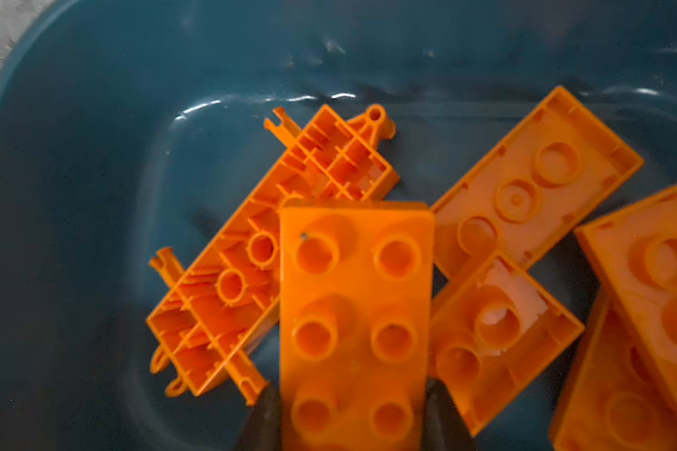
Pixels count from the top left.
Question: From where the camera sits, is the oblong orange brick at column 355, row 322 closer or farther than the dark teal tub at column 68, row 131?
Answer: Closer.

Question: Is the gripper to the left or right of the dark teal tub at column 68, row 131 in the image?
Answer: Right.

Question: Compared with the dark teal tub at column 68, row 131, which side is the oblong orange brick at column 355, row 322 on in the image, left or right?
Answer: Right.

Question: To narrow the gap to the dark teal tub at column 68, row 131, which vertical direction should the gripper move in the picture?
Answer: Up.

Question: Down or up in the image: which way moves the gripper away from the oblong orange brick at column 355, row 322?
Answer: Down.

